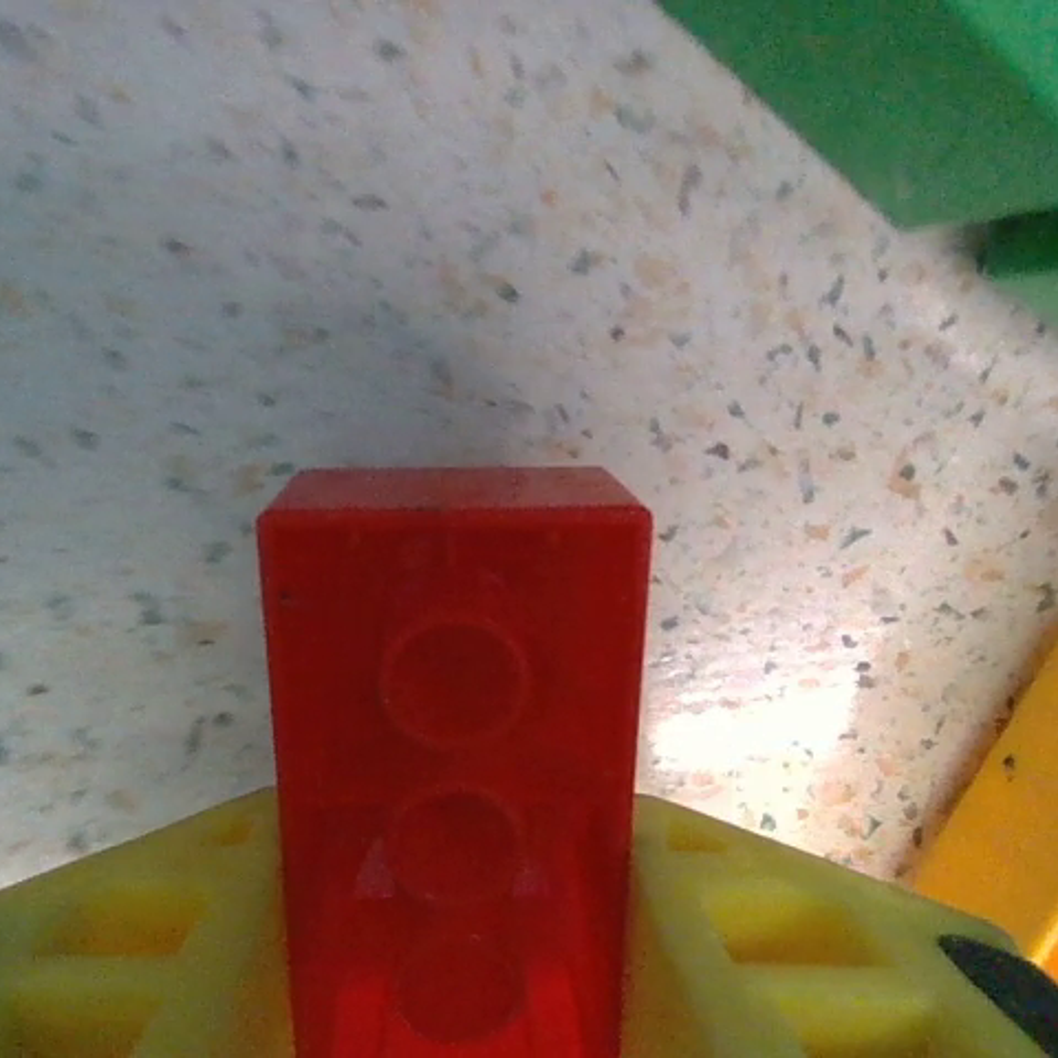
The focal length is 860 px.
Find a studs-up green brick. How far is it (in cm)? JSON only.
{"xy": [962, 111], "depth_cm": 7.0}
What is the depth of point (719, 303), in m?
0.10
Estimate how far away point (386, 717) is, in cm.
7.3
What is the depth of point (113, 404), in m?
0.10
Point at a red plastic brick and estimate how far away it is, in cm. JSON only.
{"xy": [457, 611], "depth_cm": 7.1}
